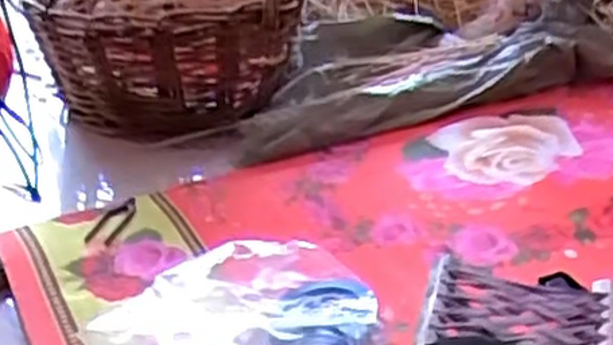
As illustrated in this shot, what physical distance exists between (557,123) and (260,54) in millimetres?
585

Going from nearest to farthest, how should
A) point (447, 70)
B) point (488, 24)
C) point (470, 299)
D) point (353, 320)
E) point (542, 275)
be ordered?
point (470, 299), point (353, 320), point (542, 275), point (447, 70), point (488, 24)

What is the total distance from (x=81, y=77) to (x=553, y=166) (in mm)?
855

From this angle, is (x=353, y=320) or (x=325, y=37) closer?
(x=353, y=320)

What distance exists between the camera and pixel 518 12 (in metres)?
2.07

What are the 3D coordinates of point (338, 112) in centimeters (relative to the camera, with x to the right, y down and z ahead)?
(6.1, -11.2, 165.9)

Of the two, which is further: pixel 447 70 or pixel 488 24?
pixel 488 24

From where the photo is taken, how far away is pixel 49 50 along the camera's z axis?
1.61m

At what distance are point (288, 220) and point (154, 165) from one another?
0.35 m

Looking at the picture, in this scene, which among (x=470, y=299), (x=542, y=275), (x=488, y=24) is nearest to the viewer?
(x=470, y=299)

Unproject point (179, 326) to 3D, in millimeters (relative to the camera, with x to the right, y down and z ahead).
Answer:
(-149, 182, 1055)

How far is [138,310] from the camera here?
3.439ft

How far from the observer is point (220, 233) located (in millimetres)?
1387

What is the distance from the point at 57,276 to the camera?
1.27 m

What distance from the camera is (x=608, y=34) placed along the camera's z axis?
2.08m

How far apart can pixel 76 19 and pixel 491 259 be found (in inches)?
31.05

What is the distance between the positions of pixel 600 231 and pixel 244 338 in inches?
25.10

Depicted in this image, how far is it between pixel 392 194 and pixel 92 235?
0.49 metres

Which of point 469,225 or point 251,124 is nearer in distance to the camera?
point 469,225

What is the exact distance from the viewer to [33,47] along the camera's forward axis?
1887 millimetres

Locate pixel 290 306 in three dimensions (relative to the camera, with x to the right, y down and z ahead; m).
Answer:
(-0.021, 0.177, 1.170)

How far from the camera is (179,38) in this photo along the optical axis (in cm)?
153.4

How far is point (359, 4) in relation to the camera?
204.4 centimetres
